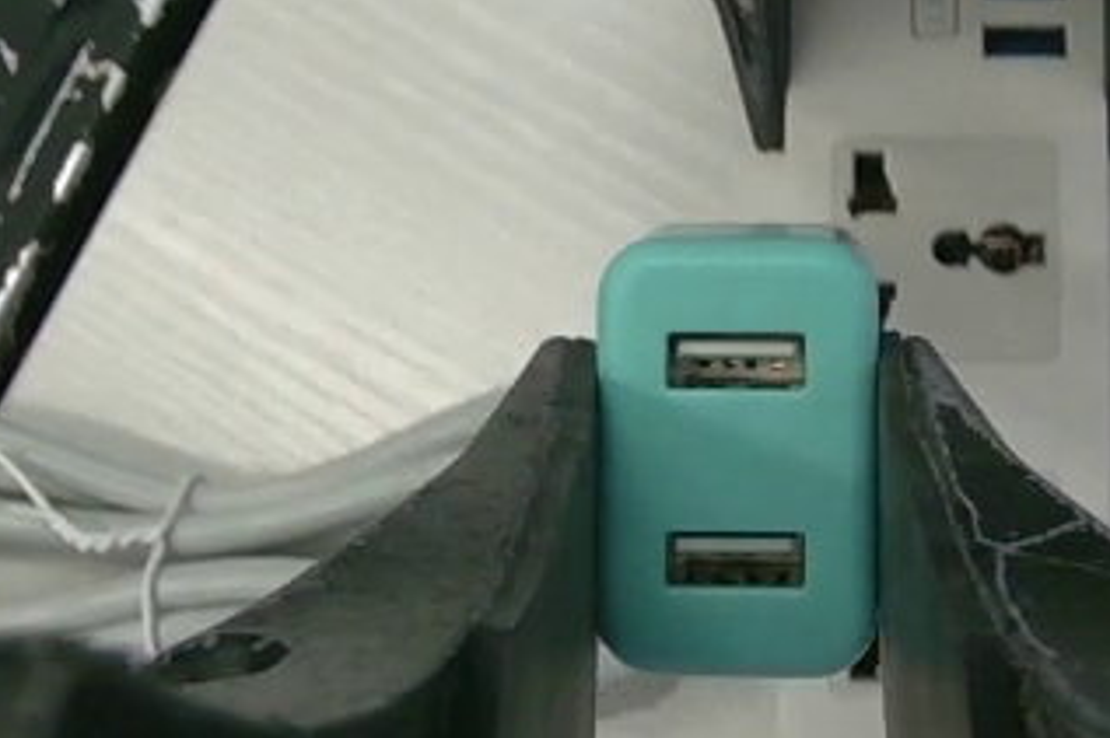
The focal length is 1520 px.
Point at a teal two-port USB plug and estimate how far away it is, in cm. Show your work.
Location: (737, 452)
Endpoints: (740, 229), (740, 676)
Span in pixels = 676 - 229 = 447 px
Physical span: about 3.9 cm
Depth = focal length * physical span / span in pixels = 1520 * 3.9 / 447 = 13.3 cm
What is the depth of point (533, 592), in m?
0.089
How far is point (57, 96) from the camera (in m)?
0.273
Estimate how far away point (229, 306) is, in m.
0.267
